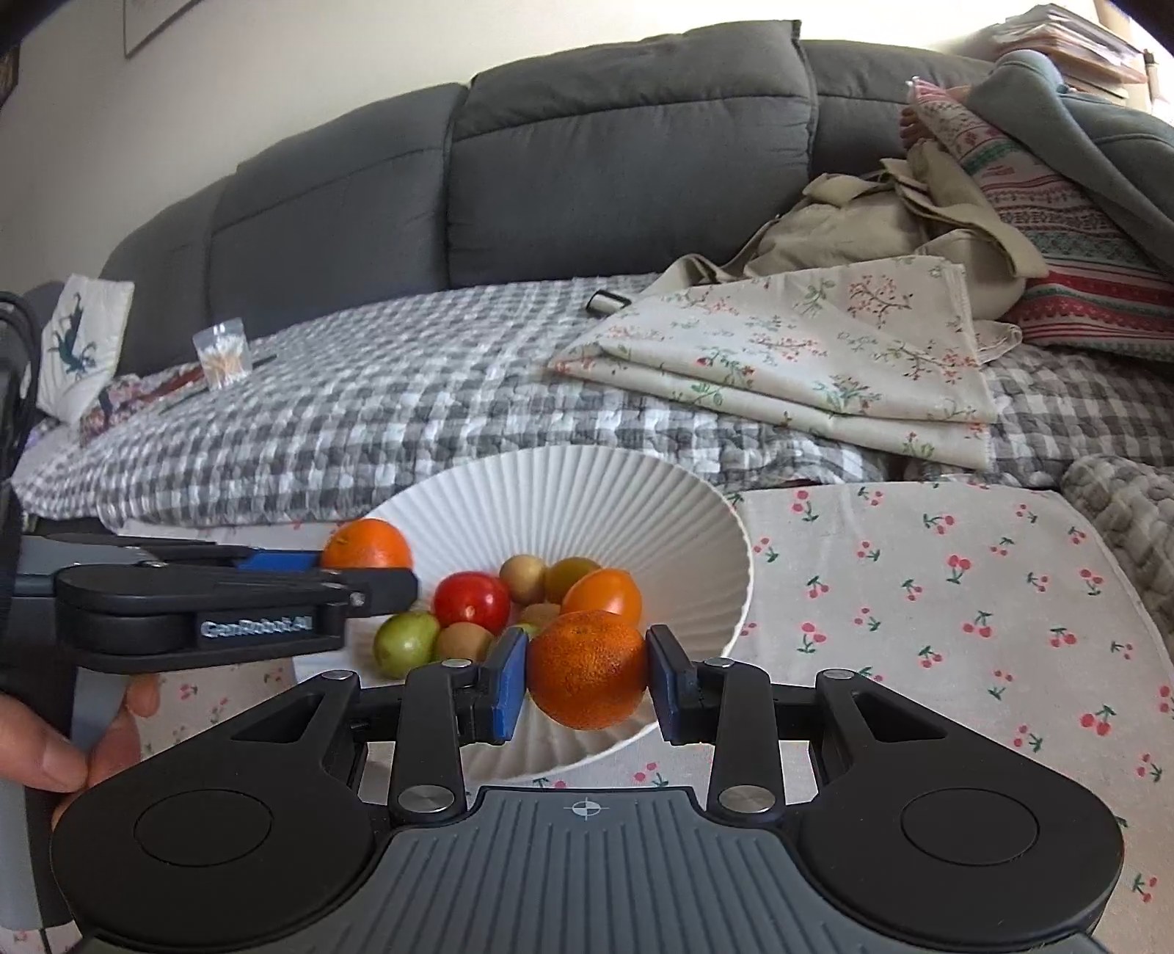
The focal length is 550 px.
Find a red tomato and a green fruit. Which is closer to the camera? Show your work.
Red tomato: pixel (467, 597), depth ≈ 24.4 cm
Green fruit: pixel (405, 641), depth ≈ 21.8 cm
Comparison: 21.8 < 24.4
Closer to the camera: green fruit
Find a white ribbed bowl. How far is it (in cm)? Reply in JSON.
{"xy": [633, 511], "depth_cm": 29.0}
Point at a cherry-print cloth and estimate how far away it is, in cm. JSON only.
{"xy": [980, 601], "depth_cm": 21.1}
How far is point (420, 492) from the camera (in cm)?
31.8
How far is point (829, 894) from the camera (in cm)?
4.0
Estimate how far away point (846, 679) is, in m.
0.084
